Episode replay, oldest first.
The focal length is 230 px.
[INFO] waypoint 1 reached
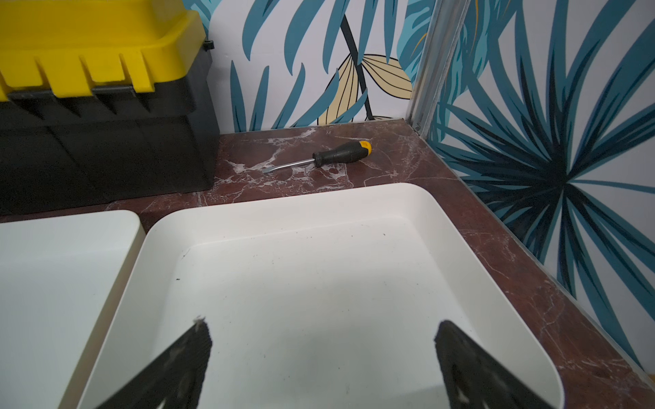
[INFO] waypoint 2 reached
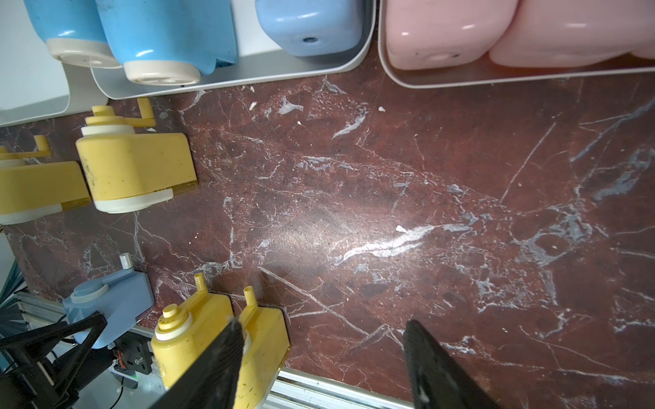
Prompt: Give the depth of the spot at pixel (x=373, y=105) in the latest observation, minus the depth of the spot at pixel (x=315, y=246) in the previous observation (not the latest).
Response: -4.6 cm.

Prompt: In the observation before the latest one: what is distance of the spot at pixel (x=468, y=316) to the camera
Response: 19.3 cm.

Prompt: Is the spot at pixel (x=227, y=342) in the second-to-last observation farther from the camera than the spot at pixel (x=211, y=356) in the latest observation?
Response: Yes.

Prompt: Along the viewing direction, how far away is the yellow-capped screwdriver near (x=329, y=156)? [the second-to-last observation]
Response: 33.5 cm.

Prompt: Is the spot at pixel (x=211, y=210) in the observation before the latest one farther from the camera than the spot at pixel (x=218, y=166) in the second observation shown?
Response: No.

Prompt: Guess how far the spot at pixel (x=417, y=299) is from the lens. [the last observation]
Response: 22.6 cm.

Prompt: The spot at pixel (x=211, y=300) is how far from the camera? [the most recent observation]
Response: 29.4 cm.

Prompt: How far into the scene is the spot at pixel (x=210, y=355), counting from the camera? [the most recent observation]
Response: 7.4 cm.

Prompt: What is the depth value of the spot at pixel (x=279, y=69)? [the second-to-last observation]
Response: 38.6 cm.

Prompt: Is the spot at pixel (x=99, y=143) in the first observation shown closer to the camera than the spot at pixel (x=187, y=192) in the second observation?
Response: Yes.

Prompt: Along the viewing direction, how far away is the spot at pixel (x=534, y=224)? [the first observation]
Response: 29.7 cm.

